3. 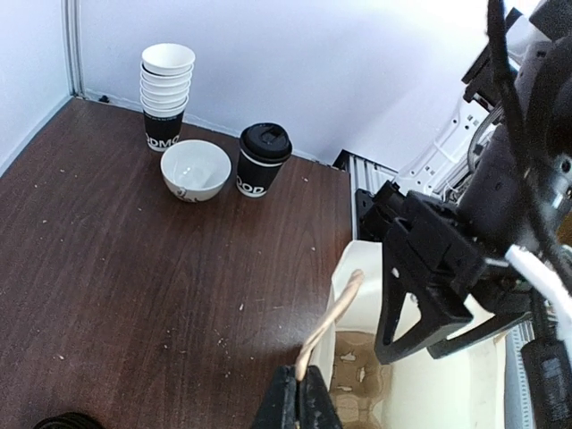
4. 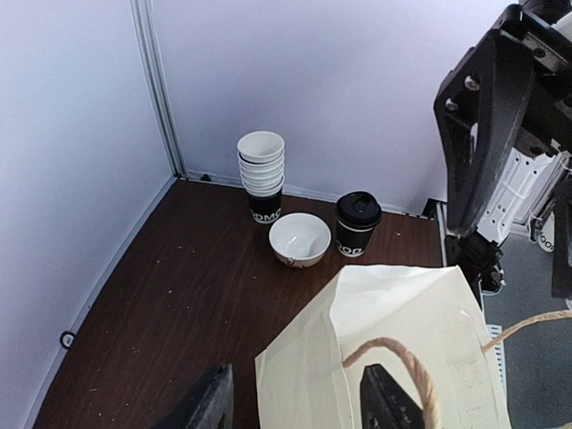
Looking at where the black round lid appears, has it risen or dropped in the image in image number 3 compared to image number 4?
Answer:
risen
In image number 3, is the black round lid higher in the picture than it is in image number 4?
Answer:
yes
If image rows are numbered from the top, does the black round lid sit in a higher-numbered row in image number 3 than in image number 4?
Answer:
no
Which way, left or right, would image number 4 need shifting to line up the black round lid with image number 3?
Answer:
left
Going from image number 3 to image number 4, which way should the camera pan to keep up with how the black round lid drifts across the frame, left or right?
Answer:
right
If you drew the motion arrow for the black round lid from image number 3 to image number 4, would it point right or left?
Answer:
right
